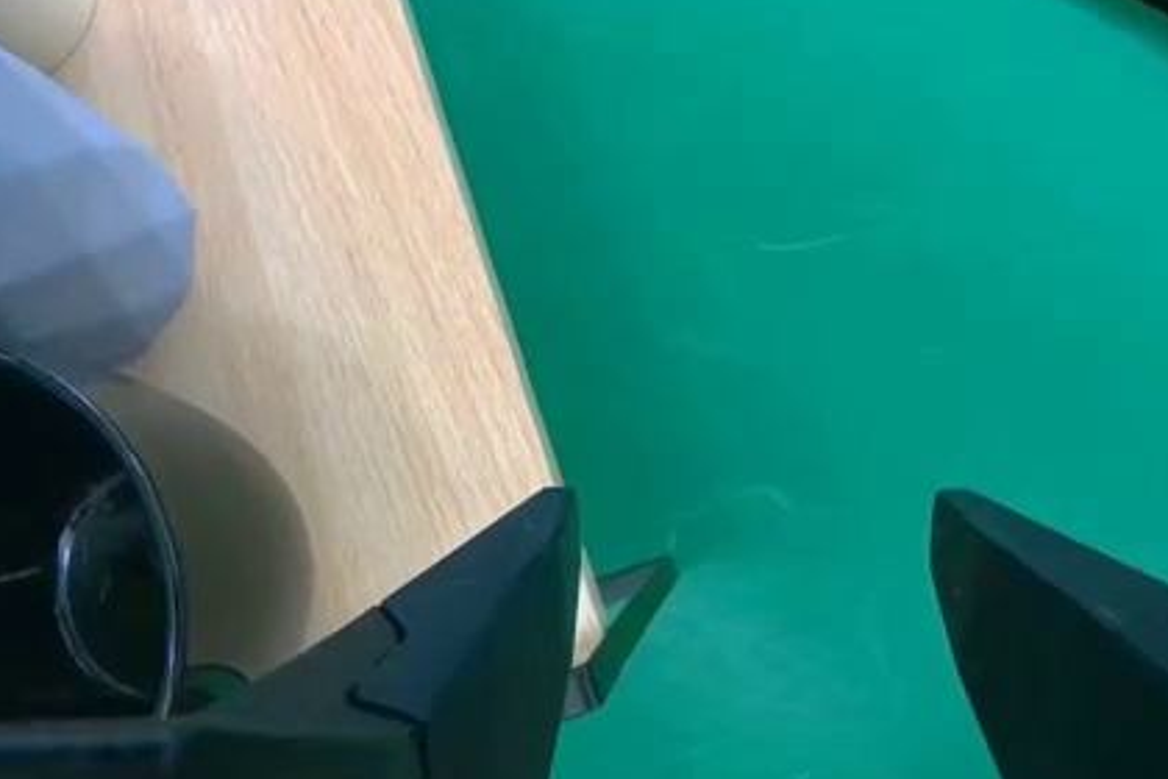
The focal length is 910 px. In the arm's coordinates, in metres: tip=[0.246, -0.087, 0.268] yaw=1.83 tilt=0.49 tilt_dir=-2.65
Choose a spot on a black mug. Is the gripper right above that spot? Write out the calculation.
Black mug: at (59, 546)
Spot straight below the gripper: (800, 496)
Offset right in the picture ≈ -0.198 m
Offset up in the picture ≈ -0.012 m
Picture right, in the arm's axes = (cos(yaw), sin(yaw)) = (cos(1.83), sin(1.83)) = (-0.256, 0.967)
Picture up, in the arm's axes = (-sin(yaw), cos(yaw)) = (-0.967, -0.256)
Move = offset right * picture right + offset up * picture up = -0.198 * (-0.256, 0.967) + (-0.012) * (-0.967, -0.256) = (0.062, -0.188) m
Target = tip + move = (0.246, -0.087) + (0.062, -0.188) = (0.308, -0.275) m
Distance to move = sqrt(0.062^2 + (-0.188)^2) = 0.198 m
Lined up (within 0.02 m)? 0.198 >= 0.02, so no
